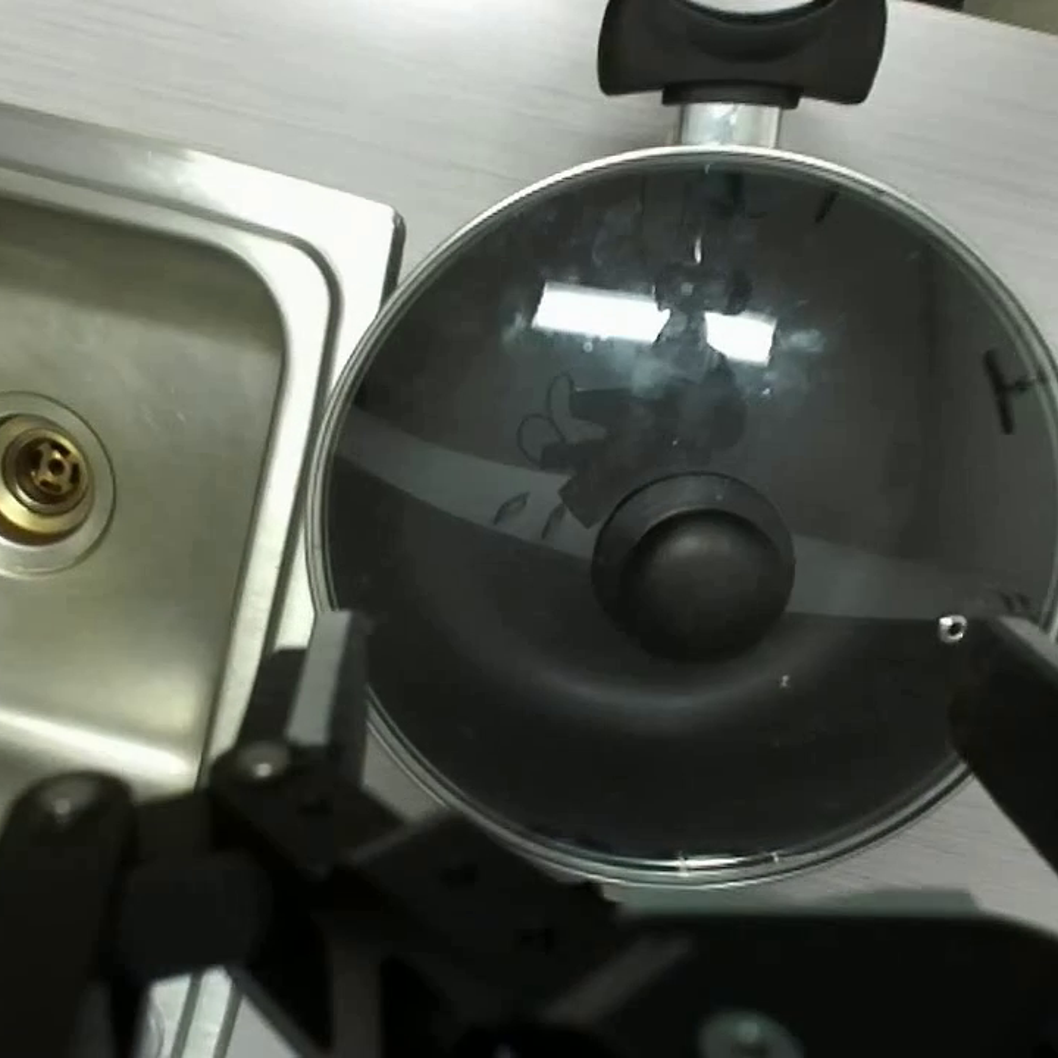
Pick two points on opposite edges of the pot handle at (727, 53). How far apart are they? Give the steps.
Physical size ≈ 8.1 cm
Edges: (598, 53), (880, 53)
Apparent size = 880 − 598 = 282 px
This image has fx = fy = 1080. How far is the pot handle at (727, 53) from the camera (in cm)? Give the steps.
Distance = focal length × physical size / apparent size = 1080 × 8.1 / 282 = 31.0 cm
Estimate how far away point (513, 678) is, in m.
0.390
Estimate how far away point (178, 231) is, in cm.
45.5
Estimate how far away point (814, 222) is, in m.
0.325
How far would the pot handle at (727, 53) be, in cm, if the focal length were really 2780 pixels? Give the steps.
Distance = focal length × physical size / apparent size = 2780 × 8.1 / 282 = 79.9 cm
